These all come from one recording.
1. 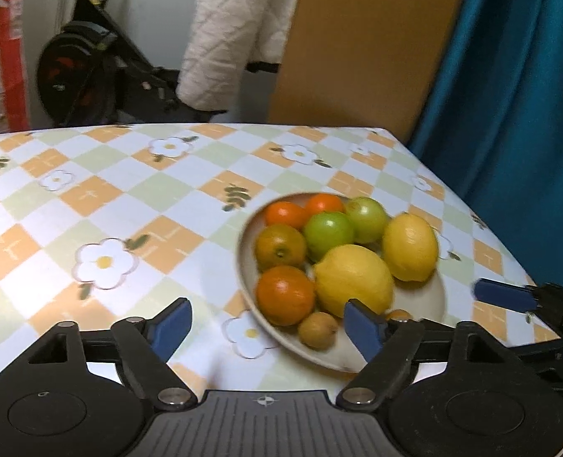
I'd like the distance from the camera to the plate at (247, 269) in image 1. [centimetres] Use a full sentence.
The depth of the plate at (247, 269) in image 1 is 25cm.
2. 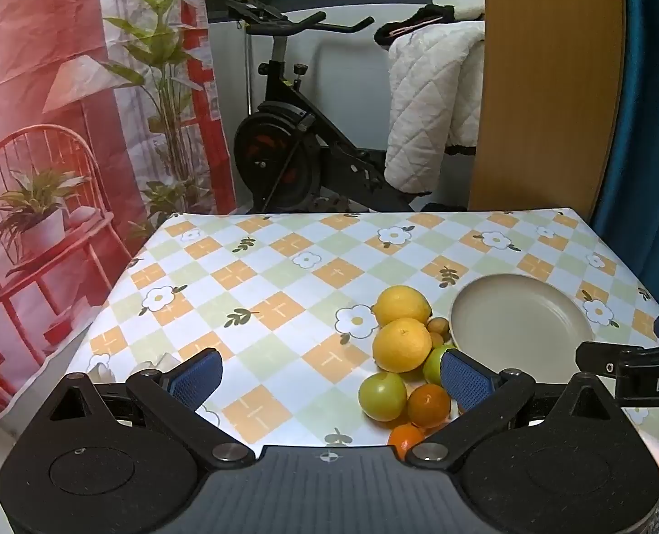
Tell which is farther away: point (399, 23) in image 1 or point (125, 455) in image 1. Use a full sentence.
Of point (399, 23) in image 1 and point (125, 455) in image 1, the one sitting further away is point (399, 23) in image 1.
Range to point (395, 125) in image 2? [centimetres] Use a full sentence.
From the lens, point (395, 125) in image 2 is about 88cm away.
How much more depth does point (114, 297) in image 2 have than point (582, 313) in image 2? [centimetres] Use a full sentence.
How much farther point (114, 297) in image 2 is than point (582, 313) in image 2 from the camera: 12cm.
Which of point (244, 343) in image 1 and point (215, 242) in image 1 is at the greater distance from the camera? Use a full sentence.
Between point (244, 343) in image 1 and point (215, 242) in image 1, the one lying at greater depth is point (215, 242) in image 1.
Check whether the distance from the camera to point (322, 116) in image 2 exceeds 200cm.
No.
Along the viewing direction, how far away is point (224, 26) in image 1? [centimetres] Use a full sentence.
Along the camera's viewing axis, point (224, 26) in image 1 is 63cm out.
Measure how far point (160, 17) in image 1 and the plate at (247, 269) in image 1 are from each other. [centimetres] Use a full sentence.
The direct distance between point (160, 17) in image 1 and the plate at (247, 269) in image 1 works out to 128cm.
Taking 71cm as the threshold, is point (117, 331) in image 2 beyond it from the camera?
No.
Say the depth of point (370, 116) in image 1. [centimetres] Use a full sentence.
The distance between the camera and point (370, 116) in image 1 comes out to 63cm.
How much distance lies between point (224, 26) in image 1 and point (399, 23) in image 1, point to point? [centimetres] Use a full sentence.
Point (224, 26) in image 1 and point (399, 23) in image 1 sit about 40cm from each other.
